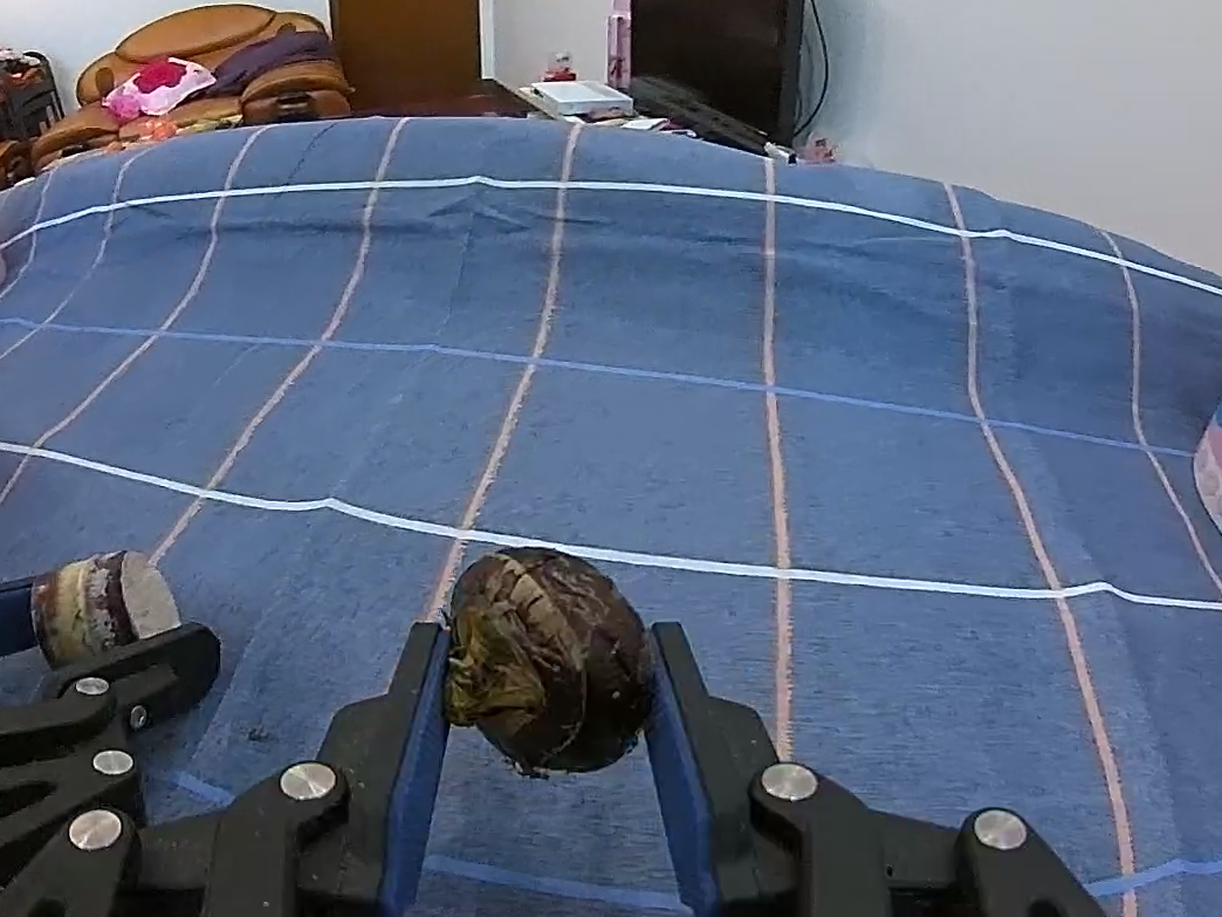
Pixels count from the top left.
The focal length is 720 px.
* **the dark brown round fruit grip opening (millimetres):** 31
